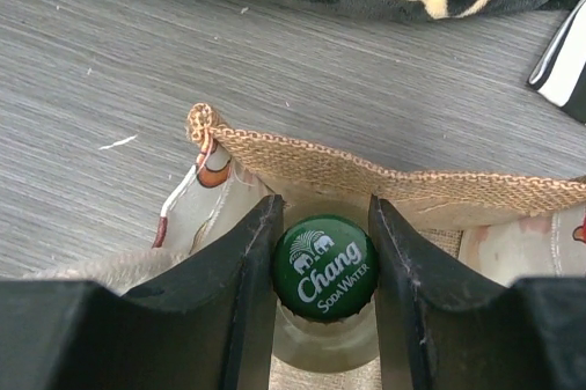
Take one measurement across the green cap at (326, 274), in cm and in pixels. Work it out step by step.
Actual span ~ 2.6 cm
Endpoints: (326, 214), (326, 321)
Apparent span = 321 - 214 = 107 px
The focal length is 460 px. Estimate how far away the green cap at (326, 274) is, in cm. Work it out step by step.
Distance from the camera = focal length * actual span / apparent span = 460 * 2.6 / 107 = 11.2 cm
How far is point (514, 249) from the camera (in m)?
0.18
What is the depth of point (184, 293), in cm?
7.3
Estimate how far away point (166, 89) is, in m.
0.30
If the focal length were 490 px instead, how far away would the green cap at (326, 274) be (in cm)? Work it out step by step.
Distance from the camera = focal length * actual span / apparent span = 490 * 2.6 / 107 = 11.9 cm
